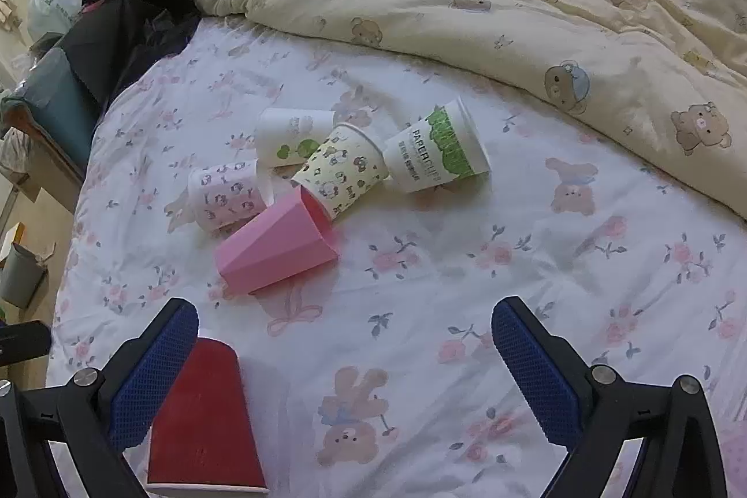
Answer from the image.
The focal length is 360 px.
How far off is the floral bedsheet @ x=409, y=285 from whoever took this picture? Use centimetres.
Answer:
~27.8 centimetres
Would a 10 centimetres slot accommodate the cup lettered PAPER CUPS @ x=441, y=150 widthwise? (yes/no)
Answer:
yes
